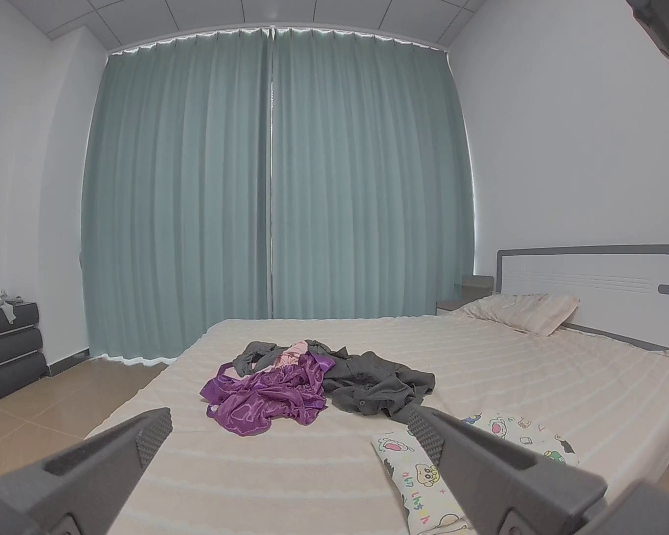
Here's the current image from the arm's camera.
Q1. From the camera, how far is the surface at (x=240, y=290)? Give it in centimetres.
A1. 172.0 centimetres.

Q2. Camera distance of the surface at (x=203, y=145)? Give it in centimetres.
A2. 165.8 centimetres.

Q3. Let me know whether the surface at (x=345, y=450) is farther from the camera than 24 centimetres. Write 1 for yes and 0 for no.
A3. 1

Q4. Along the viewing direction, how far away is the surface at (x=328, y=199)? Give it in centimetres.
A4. 184.3 centimetres.

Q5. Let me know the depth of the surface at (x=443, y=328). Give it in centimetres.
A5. 131.2 centimetres.

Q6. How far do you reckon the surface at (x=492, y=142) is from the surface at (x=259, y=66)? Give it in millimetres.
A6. 1961 millimetres.

